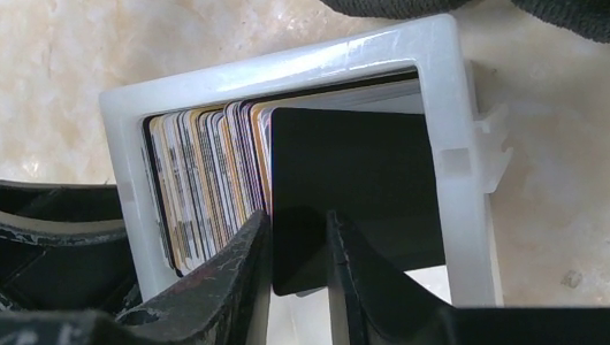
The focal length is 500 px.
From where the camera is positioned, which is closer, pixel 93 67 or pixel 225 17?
pixel 225 17

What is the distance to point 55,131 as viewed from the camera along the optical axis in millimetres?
302

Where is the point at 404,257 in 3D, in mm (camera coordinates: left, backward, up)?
(-30, -148, -25)

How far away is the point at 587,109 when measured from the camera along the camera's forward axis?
17.0cm

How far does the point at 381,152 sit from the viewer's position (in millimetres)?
142

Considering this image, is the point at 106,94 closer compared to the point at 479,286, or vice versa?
the point at 479,286

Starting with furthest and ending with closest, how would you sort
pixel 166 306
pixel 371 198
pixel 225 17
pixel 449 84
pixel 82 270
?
pixel 225 17
pixel 82 270
pixel 371 198
pixel 449 84
pixel 166 306

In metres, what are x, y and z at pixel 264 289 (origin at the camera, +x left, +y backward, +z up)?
(0.010, -0.121, -0.028)

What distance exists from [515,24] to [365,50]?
0.272ft

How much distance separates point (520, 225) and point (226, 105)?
0.120 metres

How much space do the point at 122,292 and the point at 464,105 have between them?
13.5 centimetres

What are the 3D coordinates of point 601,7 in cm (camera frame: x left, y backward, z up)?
(-8.0, -12.9, 4.4)

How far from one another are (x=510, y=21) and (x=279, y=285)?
12.3 centimetres

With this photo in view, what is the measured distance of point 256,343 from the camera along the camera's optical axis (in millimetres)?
108

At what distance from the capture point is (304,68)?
132 mm

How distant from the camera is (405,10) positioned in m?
0.164

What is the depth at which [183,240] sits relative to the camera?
0.169 meters

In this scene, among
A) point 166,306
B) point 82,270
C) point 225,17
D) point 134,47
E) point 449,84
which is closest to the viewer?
point 166,306

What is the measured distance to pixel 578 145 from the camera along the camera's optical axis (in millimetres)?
174

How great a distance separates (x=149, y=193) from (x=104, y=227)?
0.023m

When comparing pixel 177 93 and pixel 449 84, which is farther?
pixel 177 93

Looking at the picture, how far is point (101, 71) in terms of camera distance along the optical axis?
273 millimetres

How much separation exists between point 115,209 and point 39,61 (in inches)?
4.97
